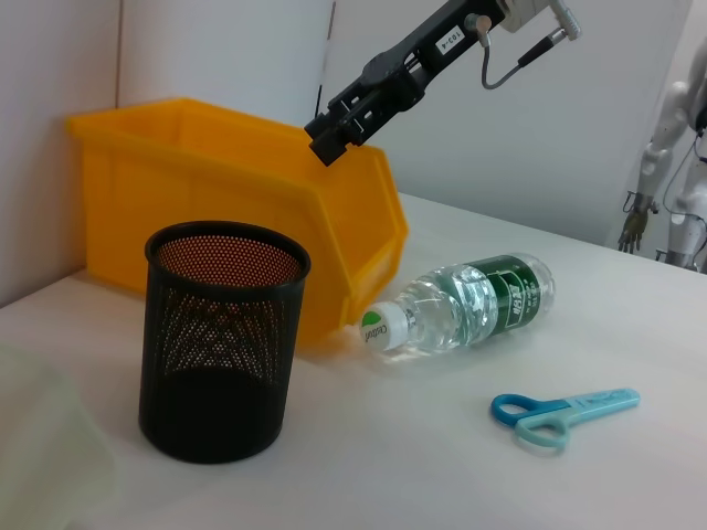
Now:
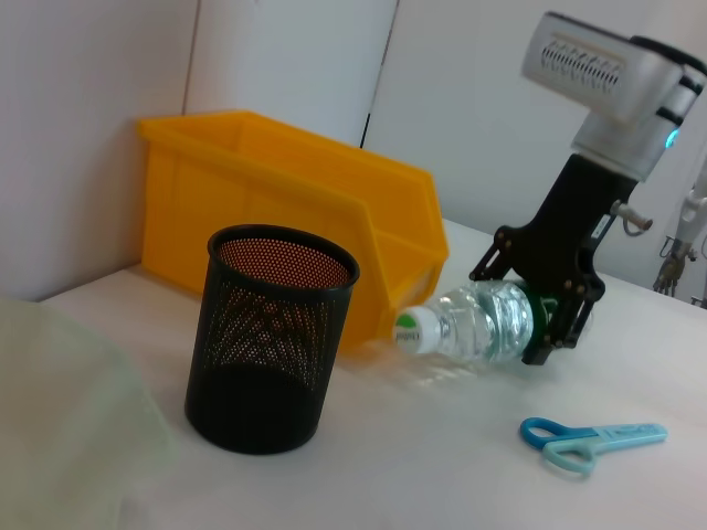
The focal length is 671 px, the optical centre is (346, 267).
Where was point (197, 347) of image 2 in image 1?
[145, 357]
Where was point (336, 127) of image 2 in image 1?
[286, 107]
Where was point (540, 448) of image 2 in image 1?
[513, 426]
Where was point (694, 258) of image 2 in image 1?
[656, 211]
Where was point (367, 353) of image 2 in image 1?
[331, 343]
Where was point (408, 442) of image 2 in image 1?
[378, 432]
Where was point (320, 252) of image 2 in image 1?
[270, 245]
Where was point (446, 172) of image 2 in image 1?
[403, 146]
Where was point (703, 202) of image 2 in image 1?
[661, 154]
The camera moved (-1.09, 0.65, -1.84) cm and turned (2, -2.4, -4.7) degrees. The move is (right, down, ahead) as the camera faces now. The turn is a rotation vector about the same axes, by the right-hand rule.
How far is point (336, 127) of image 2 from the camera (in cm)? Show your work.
Same point in image 1: (286, 107)
Lens distortion: small
With the camera's turn undone = (286, 107) rotated by (-2, 2.4, 4.7) degrees = (327, 129)
Parallax in x = 327 - 336 = -9 px, too small to triangulate
Depth ≈ 83.0 cm
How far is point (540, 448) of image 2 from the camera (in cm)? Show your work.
Same point in image 1: (513, 426)
Lens distortion: small
With the camera's turn undone = (513, 426) rotated by (-2, 2.4, 4.7) degrees = (530, 467)
Parallax in y = 467 - 448 = 19 px
Pixels from centre = 467 - 267 = 200 px
Depth = (focal length · move down - pixels from centre · move ahead) / parallax = (671 · 0.65 - 200 · (-1.84)) / 19 = (436.15 - (-368)) / 19 = 804.15 / 19 = 42.3 cm
